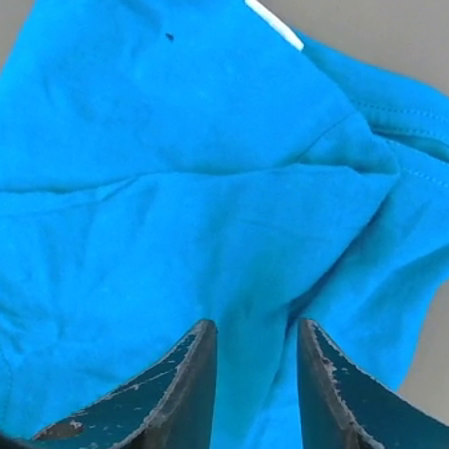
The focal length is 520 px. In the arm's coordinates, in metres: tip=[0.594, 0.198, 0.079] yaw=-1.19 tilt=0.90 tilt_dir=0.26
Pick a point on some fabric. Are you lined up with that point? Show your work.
Fabric: at (172, 168)
Spot straight below the gripper: (240, 319)
Offset right in the picture ≈ -0.025 m
Offset up in the picture ≈ 0.054 m
Picture right, in the arm's axes = (cos(yaw), sin(yaw)) = (cos(-1.19), sin(-1.19)) = (0.372, -0.928)
Picture up, in the arm's axes = (-sin(yaw), cos(yaw)) = (0.928, 0.372)
Move = offset right * picture right + offset up * picture up = -0.025 * (0.372, -0.928) + 0.054 * (0.928, 0.372) = (0.041, 0.043) m
Target = tip + move = (0.594, 0.198) + (0.041, 0.043) = (0.635, 0.241) m
Distance to move = sqrt(0.041^2 + 0.043^2) = 0.059 m
Lined up (within 0.02 m)? 0.059 >= 0.02, so no
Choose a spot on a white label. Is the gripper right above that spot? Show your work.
White label: at (276, 23)
Spot straight below the gripper: (240, 319)
Offset right in the picture ≈ 0.012 m
Offset up in the picture ≈ 0.108 m
Picture right, in the arm's axes = (cos(yaw), sin(yaw)) = (cos(-1.19), sin(-1.19)) = (0.372, -0.928)
Picture up, in the arm's axes = (-sin(yaw), cos(yaw)) = (0.928, 0.372)
Move = offset right * picture right + offset up * picture up = 0.012 * (0.372, -0.928) + 0.108 * (0.928, 0.372) = (0.105, 0.029) m
Target = tip + move = (0.594, 0.198) + (0.105, 0.029) = (0.699, 0.227) m
Distance to move = sqrt(0.105^2 + 0.029^2) = 0.109 m
Lined up (within 0.02 m)? 0.109 >= 0.02, so no
